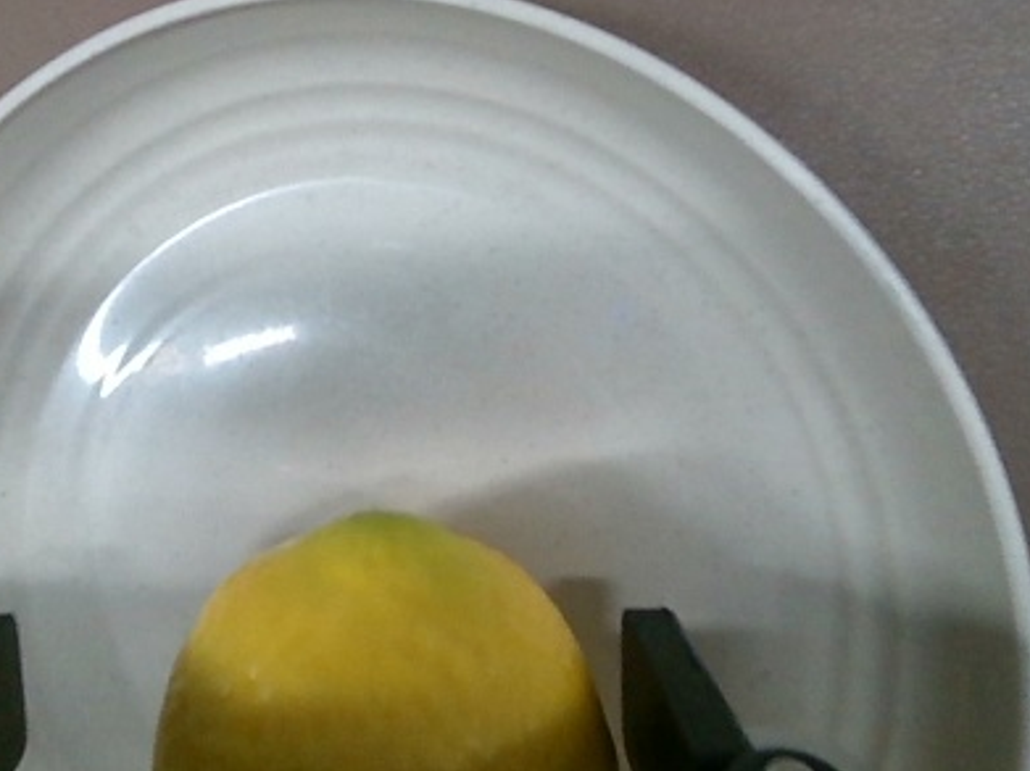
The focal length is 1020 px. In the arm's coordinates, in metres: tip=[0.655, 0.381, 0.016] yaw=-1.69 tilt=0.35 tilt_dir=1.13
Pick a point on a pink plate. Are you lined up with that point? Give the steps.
Pink plate: at (412, 303)
Spot straight below the gripper: (323, 624)
Offset right in the image: about 0.014 m
Offset up in the image: about 0.051 m
Image right, in the arm's axes = (cos(yaw), sin(yaw)) = (cos(-1.69), sin(-1.69)) = (-0.119, -0.993)
Image up, in the arm's axes = (-sin(yaw), cos(yaw)) = (0.993, -0.119)
Move = offset right * image right + offset up * image up = 0.014 * (-0.119, -0.993) + 0.051 * (0.993, -0.119) = (0.049, -0.020) m
Goal = tip + move = (0.655, 0.381) + (0.049, -0.020) = (0.704, 0.361) m
Length of the move = sqrt(0.049^2 + (-0.020)^2) = 0.053 m
Lined up (within 0.02 m)? 0.053 >= 0.02, so no
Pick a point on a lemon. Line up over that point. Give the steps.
Lemon: at (380, 703)
Spot straight below the gripper: (323, 624)
Offset right in the image: about 0.021 m
Offset up in the image: about 0.004 m
Image right, in the arm's axes = (cos(yaw), sin(yaw)) = (cos(-1.69), sin(-1.69)) = (-0.119, -0.993)
Image up, in the arm's axes = (-sin(yaw), cos(yaw)) = (0.993, -0.119)
Move = offset right * image right + offset up * image up = 0.021 * (-0.119, -0.993) + 0.004 * (0.993, -0.119) = (0.001, -0.021) m
Goal = tip + move = (0.655, 0.381) + (0.001, -0.021) = (0.656, 0.360) m
Length of the move = sqrt(0.001^2 + (-0.021)^2) = 0.021 m
Lined up before moving (within 0.02 m)? 0.021 >= 0.02, so no
